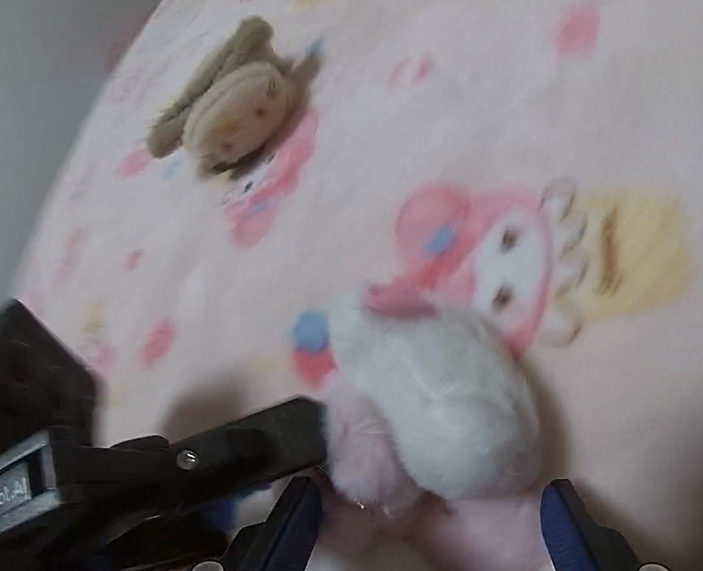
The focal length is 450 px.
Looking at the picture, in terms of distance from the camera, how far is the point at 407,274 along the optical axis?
0.162 m

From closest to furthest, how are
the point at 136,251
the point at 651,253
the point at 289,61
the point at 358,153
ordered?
the point at 651,253 < the point at 358,153 < the point at 289,61 < the point at 136,251

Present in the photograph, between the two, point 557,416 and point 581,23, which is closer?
point 557,416

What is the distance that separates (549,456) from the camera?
10.8 cm

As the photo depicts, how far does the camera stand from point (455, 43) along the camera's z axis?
191 millimetres

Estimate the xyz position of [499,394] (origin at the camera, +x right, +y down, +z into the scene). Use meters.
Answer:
(0.037, 0.027, 0.105)

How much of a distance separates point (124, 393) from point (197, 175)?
0.156 metres

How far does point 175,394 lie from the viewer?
23.2cm

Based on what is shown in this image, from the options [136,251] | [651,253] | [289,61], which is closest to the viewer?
[651,253]

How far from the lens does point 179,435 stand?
0.220m

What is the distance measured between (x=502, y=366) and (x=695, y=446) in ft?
0.191

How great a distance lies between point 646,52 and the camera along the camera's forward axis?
0.126 m

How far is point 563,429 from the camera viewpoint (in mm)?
108

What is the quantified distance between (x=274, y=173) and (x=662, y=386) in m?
0.215

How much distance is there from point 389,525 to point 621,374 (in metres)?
0.080

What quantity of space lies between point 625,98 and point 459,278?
91mm

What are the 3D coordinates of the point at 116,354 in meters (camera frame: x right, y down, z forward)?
(-0.172, 0.042, 0.290)

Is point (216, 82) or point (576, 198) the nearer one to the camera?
point (576, 198)

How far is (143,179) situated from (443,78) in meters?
0.288

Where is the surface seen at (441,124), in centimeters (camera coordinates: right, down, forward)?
(3.5, -6.9, 17.8)

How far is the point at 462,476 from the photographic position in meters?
0.099

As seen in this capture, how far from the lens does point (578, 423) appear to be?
0.348ft

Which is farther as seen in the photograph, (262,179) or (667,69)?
(262,179)
